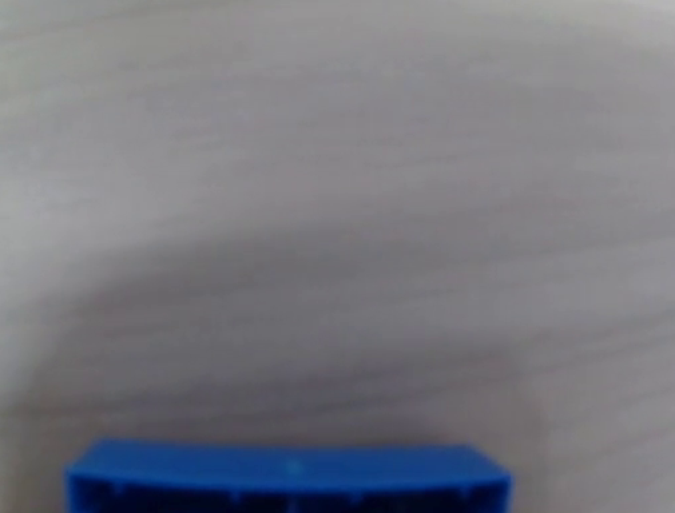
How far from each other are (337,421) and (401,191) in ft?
0.132

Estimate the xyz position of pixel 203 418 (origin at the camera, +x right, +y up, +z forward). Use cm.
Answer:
(-2.2, -2.7, 8.8)

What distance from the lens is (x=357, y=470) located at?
2.96 inches

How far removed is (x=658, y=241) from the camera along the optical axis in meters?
0.103

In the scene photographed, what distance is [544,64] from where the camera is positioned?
3.99 inches

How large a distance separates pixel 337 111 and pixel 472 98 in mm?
26

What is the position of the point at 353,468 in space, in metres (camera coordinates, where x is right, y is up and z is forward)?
(0.003, -0.031, 0.078)

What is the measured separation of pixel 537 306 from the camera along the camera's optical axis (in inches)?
3.85

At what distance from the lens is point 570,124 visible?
101 mm

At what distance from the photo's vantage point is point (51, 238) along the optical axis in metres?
0.087

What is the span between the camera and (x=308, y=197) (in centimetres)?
9.3

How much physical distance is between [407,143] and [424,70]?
15 mm

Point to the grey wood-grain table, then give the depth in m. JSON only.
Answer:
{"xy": [276, 144], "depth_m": 0.093}

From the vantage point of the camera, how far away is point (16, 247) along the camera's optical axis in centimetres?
8.6

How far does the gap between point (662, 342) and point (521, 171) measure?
48mm
